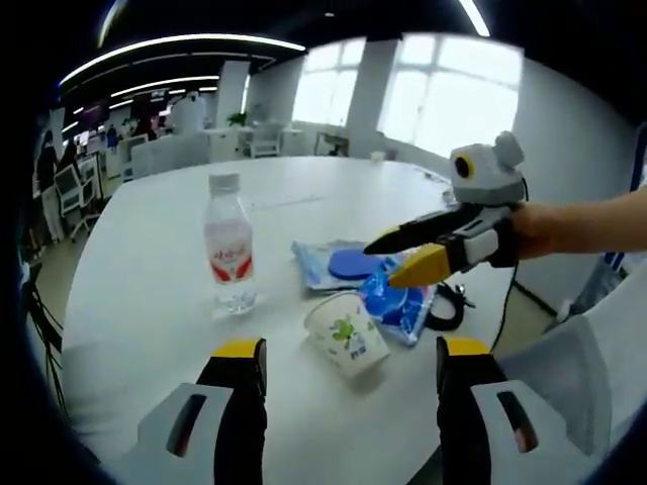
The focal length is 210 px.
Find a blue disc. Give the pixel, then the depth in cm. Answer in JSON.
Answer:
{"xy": [340, 263], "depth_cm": 36.4}

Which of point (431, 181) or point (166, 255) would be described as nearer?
point (166, 255)

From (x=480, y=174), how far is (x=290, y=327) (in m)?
0.276

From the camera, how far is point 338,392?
19.3cm

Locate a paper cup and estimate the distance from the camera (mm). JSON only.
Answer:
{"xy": [347, 333], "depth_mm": 199}

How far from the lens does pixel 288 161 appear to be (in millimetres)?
1017

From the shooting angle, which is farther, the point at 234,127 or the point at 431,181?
the point at 234,127

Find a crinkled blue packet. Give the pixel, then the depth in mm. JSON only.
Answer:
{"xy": [399, 303], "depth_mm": 281}

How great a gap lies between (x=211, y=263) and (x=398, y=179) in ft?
3.624

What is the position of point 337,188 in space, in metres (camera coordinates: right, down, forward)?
(-0.023, -0.219, 0.756)

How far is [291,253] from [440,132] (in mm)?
2556

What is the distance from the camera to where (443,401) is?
6.9cm

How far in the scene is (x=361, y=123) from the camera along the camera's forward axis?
2774mm

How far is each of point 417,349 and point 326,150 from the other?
3250mm

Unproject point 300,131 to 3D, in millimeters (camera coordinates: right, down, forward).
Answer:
(-698, -1910, 3084)

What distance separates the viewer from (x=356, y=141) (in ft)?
4.885

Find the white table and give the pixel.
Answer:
(131, 273)

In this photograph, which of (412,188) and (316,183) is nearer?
(316,183)

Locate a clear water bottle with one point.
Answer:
[227, 243]

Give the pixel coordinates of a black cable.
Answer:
(450, 303)

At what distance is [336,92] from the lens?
2941 millimetres

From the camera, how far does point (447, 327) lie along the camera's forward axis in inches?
11.41

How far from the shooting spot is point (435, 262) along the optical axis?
0.153m
